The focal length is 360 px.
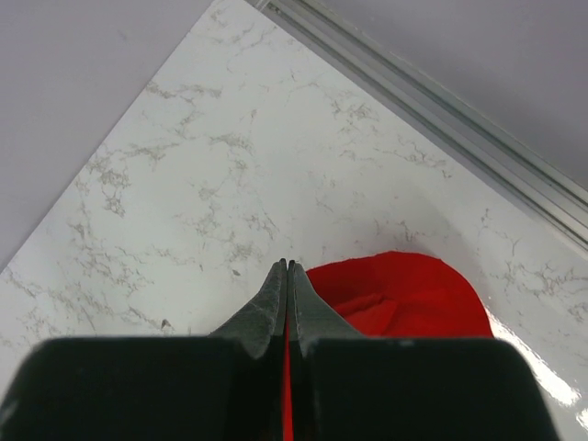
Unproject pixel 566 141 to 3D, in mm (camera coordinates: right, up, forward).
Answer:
(257, 74, 333)

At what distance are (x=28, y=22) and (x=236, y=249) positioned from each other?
1.211 ft

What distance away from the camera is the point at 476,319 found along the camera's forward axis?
1.100 ft

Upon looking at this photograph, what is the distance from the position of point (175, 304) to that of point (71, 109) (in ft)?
1.08

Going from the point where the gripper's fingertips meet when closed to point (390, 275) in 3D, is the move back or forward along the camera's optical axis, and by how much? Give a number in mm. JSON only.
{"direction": "forward", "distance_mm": 224}

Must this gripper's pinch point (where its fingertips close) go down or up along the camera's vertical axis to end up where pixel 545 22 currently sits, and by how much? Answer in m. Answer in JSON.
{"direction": "up", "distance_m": 0.159}

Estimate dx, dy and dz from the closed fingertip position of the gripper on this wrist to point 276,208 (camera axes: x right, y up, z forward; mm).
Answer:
(-19, 38, 310)

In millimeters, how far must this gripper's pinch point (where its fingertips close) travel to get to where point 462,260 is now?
283

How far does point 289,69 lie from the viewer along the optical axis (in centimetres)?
48.3

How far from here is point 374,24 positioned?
44.3cm

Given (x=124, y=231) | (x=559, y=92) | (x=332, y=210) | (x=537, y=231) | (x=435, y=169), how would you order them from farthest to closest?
(x=124, y=231)
(x=332, y=210)
(x=435, y=169)
(x=537, y=231)
(x=559, y=92)

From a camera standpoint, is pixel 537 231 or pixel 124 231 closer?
pixel 537 231

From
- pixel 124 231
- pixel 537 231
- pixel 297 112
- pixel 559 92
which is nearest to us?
pixel 559 92

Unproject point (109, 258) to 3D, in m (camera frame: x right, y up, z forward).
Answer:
(-0.283, -0.058, 0.554)

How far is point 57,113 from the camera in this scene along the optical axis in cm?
52.2

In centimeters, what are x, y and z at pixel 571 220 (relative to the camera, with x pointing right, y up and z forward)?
(27.3, 0.0, 34.7)

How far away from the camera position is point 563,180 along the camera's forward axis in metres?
0.36

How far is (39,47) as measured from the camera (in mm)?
449

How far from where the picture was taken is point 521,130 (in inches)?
14.74

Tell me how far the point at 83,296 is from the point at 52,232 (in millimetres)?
138

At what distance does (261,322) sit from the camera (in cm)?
8.6

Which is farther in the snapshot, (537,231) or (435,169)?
(435,169)

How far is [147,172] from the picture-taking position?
0.55 meters

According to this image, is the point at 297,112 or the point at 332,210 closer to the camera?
the point at 332,210

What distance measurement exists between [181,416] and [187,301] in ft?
1.59

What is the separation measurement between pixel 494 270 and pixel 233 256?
11.87 inches

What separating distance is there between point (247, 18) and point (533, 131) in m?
0.41
